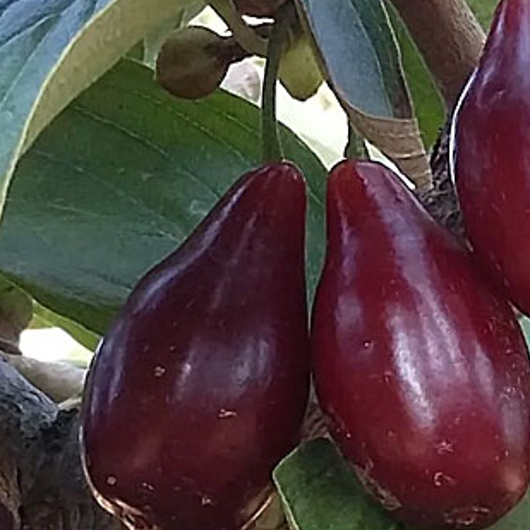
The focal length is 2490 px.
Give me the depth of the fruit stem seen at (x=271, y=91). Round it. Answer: About 7 in.
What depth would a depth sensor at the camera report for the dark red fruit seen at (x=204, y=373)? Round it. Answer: About 6 in.
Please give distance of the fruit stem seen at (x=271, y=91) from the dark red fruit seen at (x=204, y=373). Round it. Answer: About 1 in.
